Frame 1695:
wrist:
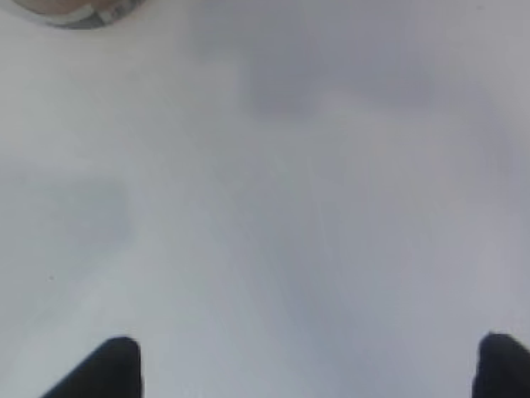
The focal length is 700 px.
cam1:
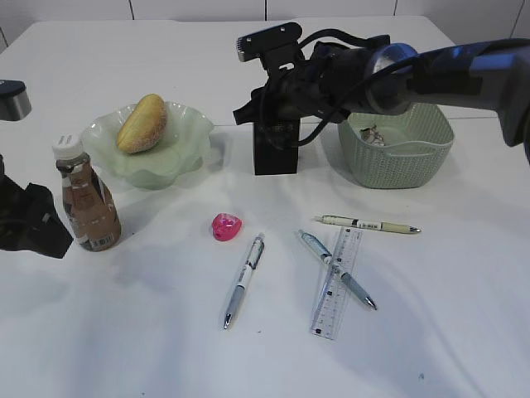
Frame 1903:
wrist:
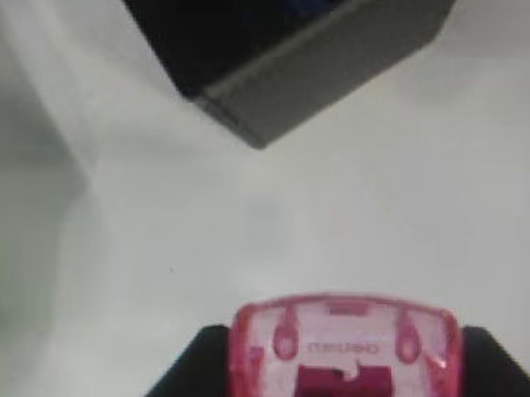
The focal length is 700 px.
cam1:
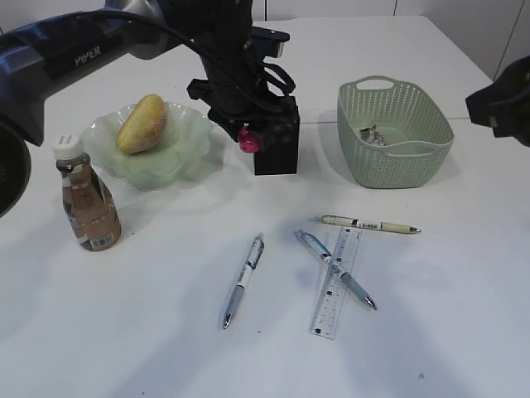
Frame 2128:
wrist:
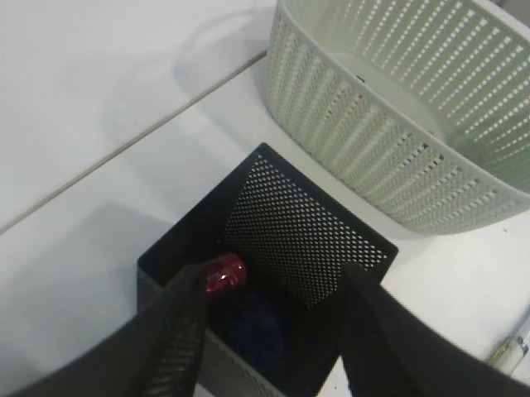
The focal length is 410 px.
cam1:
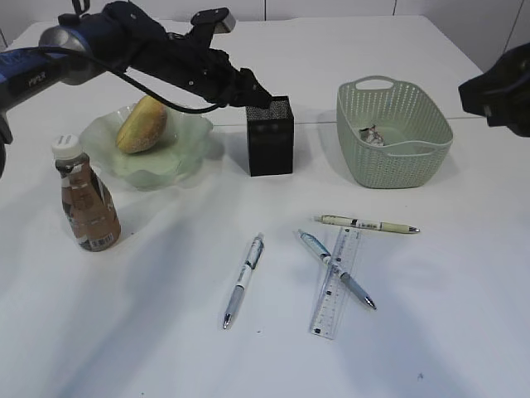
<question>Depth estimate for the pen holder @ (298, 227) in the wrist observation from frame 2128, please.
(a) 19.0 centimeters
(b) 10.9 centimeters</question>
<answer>(a)</answer>
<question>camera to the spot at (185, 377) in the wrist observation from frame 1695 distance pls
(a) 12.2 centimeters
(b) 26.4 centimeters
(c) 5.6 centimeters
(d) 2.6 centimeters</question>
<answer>(b)</answer>
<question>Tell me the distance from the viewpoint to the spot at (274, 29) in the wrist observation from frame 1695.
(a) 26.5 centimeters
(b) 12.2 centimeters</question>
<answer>(a)</answer>
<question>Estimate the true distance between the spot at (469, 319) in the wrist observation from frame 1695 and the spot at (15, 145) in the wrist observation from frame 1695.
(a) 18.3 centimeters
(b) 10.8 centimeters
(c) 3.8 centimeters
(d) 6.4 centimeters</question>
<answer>(a)</answer>
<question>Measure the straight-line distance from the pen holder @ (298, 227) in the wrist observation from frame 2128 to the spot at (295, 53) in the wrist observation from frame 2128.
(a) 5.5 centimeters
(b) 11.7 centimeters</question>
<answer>(b)</answer>
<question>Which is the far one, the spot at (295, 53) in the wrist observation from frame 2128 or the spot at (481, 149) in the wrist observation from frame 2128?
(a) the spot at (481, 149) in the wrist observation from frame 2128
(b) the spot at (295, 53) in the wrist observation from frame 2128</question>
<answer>(a)</answer>
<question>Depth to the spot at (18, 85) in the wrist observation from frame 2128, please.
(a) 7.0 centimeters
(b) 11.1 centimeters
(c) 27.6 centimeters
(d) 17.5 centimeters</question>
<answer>(c)</answer>
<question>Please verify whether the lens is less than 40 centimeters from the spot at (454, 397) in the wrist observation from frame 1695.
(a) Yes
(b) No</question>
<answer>(a)</answer>
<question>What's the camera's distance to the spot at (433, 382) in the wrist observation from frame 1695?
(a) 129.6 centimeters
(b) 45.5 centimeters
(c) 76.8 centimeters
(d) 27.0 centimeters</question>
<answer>(d)</answer>
